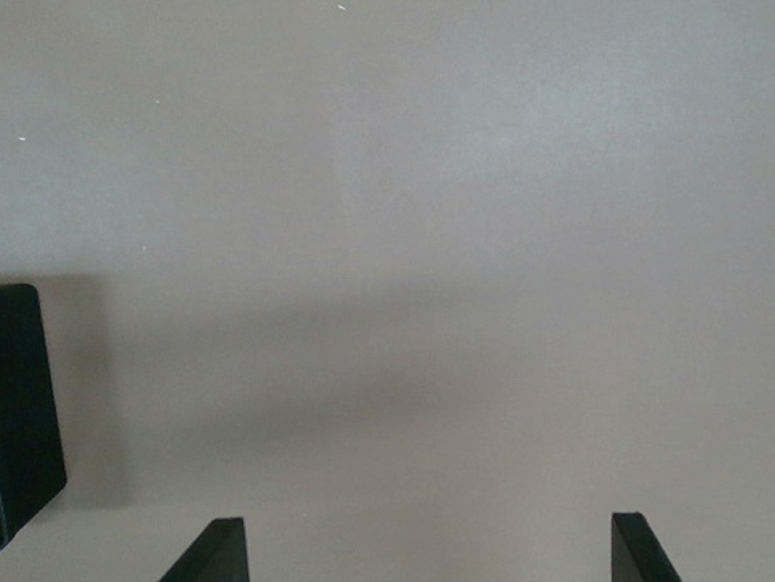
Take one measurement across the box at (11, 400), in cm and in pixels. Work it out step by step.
Real span ≈ 23.7 cm
Endpoints: (11, 284), (11, 541)
Span in the image = 541 − 284 = 257 px
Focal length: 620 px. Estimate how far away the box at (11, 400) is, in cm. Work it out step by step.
Depth = focal length × real span / span in the image = 620 × 23.7 / 257 = 57.2 cm
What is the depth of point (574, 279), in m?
0.621
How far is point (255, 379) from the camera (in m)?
0.639
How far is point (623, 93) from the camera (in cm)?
59.1
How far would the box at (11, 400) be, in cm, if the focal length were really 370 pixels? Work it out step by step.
Depth = focal length × real span / span in the image = 370 × 23.7 / 257 = 34.1 cm
